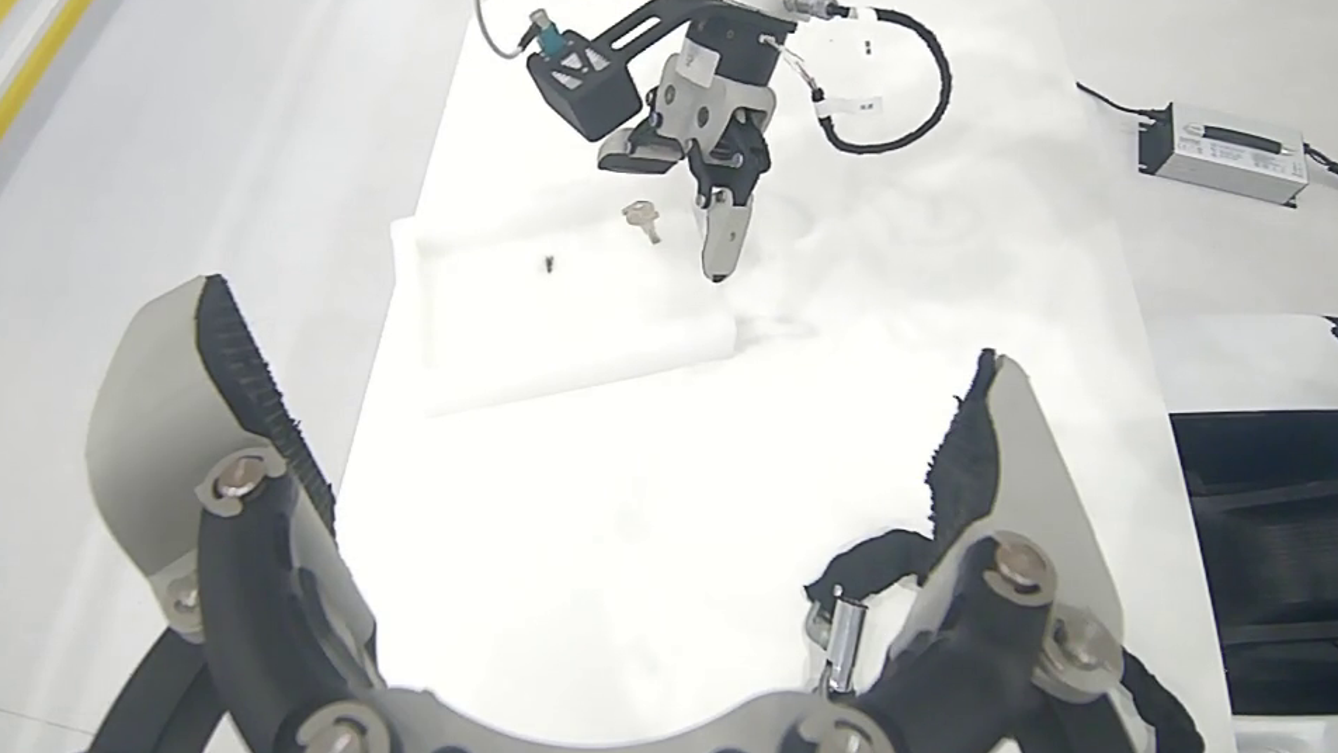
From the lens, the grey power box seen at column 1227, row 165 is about 118.7 cm away.
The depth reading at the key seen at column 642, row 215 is 56.7 cm.
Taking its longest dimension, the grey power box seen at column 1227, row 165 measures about 29.7 cm.
